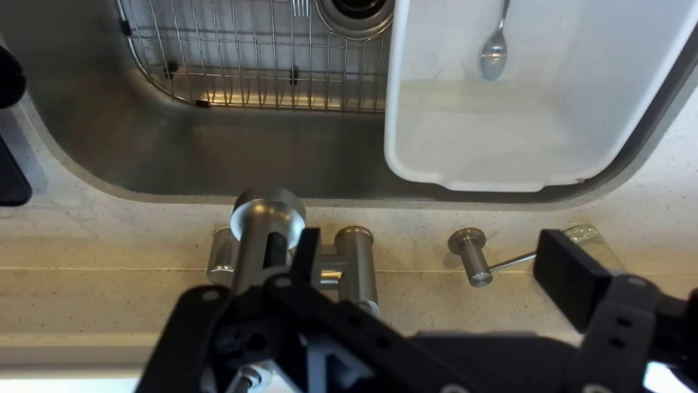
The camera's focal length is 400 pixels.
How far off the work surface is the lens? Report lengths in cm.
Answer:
39.1
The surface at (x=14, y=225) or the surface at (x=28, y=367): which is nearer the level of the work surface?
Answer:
surface at (x=14, y=225)
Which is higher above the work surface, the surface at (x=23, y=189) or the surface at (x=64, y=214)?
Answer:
surface at (x=23, y=189)
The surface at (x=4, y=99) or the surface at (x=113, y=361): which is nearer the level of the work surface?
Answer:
surface at (x=4, y=99)
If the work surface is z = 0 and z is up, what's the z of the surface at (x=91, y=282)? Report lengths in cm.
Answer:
2.4
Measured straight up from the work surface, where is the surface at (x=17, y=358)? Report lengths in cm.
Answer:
13.0
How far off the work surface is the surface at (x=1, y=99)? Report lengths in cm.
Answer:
2.6
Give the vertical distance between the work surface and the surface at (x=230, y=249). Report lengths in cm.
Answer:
3.4
